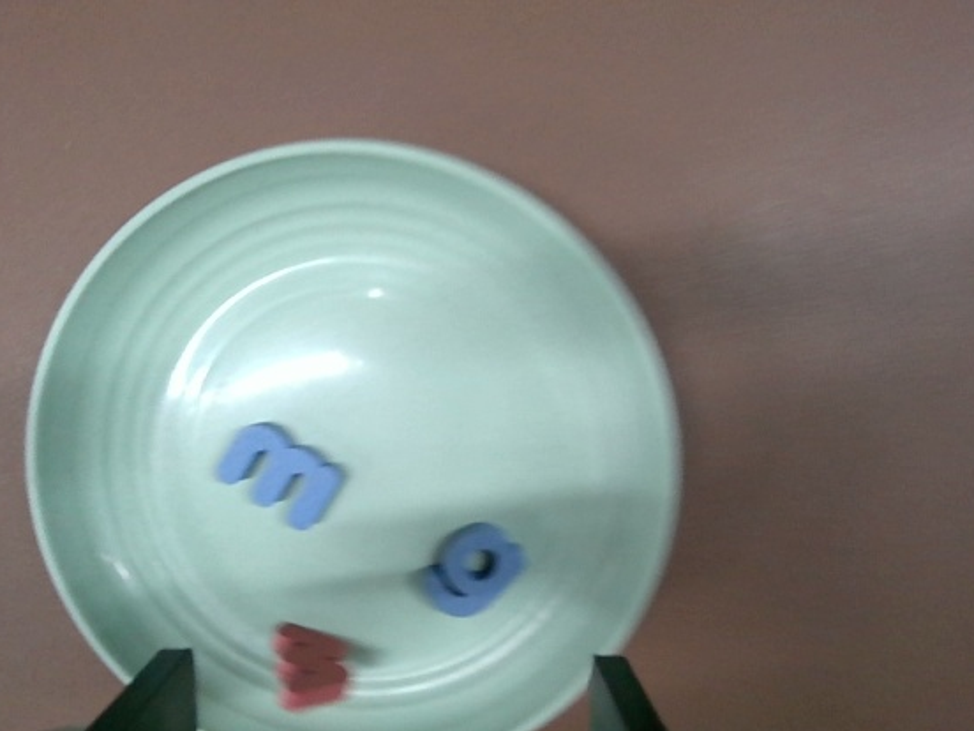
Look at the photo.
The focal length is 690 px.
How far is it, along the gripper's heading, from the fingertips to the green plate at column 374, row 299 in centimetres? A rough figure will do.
roughly 7 cm
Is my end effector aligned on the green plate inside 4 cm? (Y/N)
N
